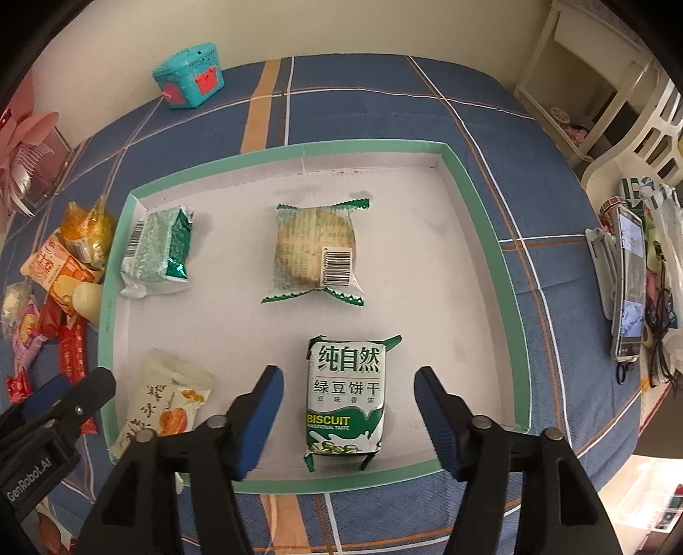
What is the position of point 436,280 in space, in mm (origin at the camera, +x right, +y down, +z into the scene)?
(63, -14, 175)

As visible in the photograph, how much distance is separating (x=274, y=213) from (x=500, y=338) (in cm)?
18.7

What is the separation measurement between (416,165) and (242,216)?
152mm

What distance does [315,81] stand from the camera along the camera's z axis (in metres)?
0.248

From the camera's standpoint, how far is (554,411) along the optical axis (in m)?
0.148

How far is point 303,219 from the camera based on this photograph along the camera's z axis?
0.514ft

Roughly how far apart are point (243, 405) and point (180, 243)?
14.2cm

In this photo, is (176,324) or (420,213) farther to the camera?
(420,213)

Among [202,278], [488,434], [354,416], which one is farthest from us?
[202,278]

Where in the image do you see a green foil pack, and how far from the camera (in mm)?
[159, 250], 146 mm

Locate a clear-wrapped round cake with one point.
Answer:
[316,252]

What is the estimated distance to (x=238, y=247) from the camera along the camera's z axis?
0.582ft

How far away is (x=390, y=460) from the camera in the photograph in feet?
0.458

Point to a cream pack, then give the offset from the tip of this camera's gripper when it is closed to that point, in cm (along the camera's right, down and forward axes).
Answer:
(162,401), offset (-11.5, 2.6, -0.5)

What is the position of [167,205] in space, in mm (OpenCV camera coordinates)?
(-164, -87, 187)

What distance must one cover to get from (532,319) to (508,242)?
6.8 centimetres

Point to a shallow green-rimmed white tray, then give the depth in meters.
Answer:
[452,220], 0.190 meters

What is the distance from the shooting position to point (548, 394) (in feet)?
0.501

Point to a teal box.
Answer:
(187, 77)

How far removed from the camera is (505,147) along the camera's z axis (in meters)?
0.228

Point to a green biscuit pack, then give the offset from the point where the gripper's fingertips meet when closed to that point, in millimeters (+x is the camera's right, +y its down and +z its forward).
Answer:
[345,401], offset (-1, 15, -3)

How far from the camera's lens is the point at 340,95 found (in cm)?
23.5

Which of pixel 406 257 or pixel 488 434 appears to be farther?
pixel 406 257
